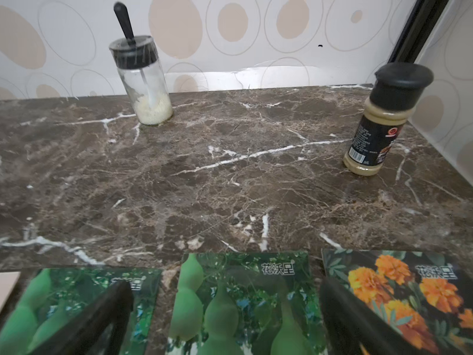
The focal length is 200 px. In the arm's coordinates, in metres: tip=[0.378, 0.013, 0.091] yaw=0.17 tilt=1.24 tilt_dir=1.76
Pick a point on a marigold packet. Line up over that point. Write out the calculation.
Marigold packet: pixel (412, 295)
Spot straight below the gripper: (232, 324)
Error right in the picture ≈ 0.143 m
Error up in the picture ≈ 0.018 m
Picture right, in the arm's axes = (cos(yaw), sin(yaw)) = (cos(0.17), sin(0.17)) = (0.986, 0.169)
Picture up, in the arm's axes = (-sin(yaw), cos(yaw)) = (-0.169, 0.986)
Move = error right × picture right + error up × picture up = 0.143 × (0.986, 0.169) + 0.018 × (-0.169, 0.986) = (0.138, 0.042) m
Goal = tip + move = (0.378, 0.013) + (0.138, 0.042) = (0.516, 0.055) m
Length of the move = √(0.138² + 0.042²) = 0.144 m
Lined up before the move (within 0.02 m)? 0.144 ≥ 0.02, so no
